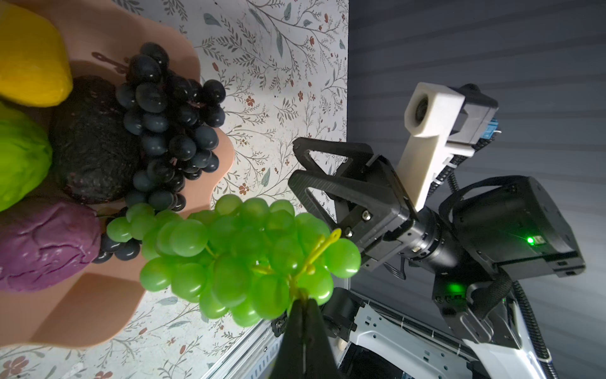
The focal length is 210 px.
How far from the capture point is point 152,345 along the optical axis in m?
0.261

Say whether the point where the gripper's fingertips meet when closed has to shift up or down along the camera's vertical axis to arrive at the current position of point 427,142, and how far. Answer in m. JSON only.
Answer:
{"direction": "up", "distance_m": 0.083}

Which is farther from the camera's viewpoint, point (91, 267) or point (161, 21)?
point (161, 21)

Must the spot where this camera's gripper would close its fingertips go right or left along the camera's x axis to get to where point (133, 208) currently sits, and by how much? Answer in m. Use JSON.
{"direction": "left", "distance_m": 0.136}

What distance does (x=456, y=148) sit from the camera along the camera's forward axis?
15.2 centimetres

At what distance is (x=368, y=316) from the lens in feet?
1.389

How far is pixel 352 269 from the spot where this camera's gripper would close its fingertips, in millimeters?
31

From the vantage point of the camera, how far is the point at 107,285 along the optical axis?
0.605ft

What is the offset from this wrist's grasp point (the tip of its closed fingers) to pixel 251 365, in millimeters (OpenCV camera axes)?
(-101, 271, 323)

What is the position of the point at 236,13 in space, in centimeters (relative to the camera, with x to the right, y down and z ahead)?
(-8.9, -22.1, 28.5)

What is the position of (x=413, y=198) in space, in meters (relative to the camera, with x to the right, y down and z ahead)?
(0.089, 0.007, 0.171)

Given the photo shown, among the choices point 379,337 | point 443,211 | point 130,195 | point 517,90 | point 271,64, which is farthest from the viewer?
point 517,90

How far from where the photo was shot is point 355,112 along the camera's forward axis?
0.629 metres

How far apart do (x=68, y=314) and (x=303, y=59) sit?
44.2cm

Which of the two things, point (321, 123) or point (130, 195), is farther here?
point (321, 123)

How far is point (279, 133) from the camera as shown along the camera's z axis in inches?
15.20

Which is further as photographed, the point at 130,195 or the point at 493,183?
the point at 493,183

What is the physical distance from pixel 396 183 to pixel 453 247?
94 millimetres

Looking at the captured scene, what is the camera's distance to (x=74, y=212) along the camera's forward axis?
149 millimetres

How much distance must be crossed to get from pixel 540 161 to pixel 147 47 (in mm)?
673

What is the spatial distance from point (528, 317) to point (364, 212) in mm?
251

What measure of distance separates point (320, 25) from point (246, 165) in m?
0.320

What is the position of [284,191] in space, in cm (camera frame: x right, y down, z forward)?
(-3.6, 0.4, 42.1)

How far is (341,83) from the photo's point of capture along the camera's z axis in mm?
537

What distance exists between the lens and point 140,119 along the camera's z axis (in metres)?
0.160

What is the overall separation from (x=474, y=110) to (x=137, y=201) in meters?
0.259

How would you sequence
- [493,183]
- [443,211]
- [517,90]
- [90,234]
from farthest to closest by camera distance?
[517,90]
[443,211]
[493,183]
[90,234]
